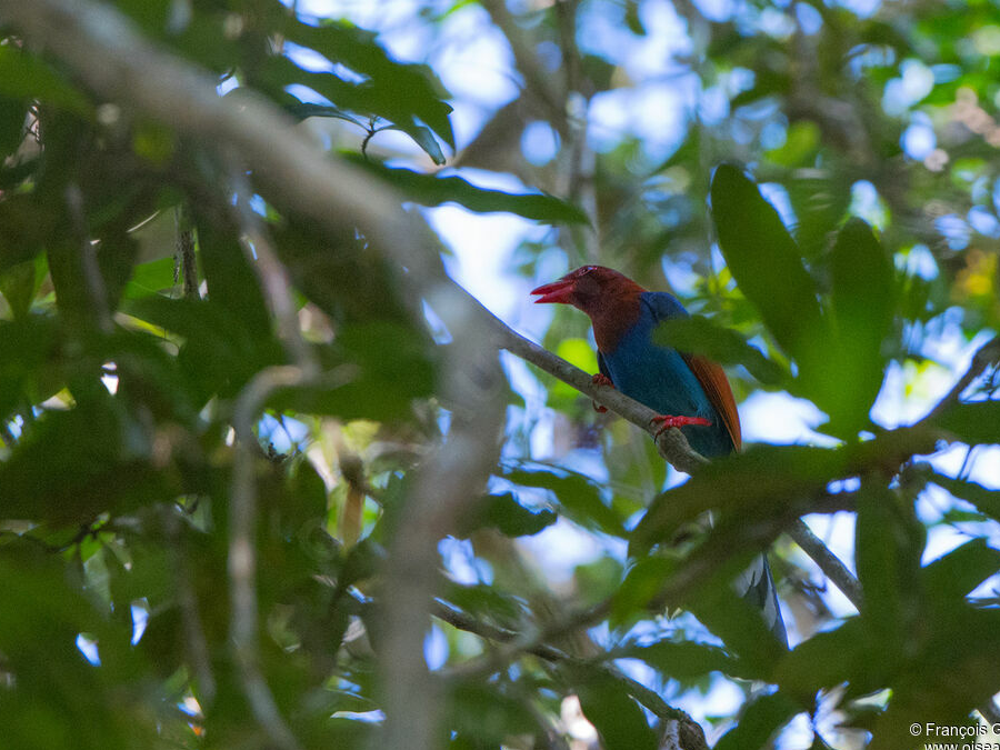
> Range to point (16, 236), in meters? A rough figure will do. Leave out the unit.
0.85
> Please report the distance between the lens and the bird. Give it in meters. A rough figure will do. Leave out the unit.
1.35
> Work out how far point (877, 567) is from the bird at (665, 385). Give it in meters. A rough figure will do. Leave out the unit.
0.59
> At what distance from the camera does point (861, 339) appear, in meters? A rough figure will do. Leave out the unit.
0.76
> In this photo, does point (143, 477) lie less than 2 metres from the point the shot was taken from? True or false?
true
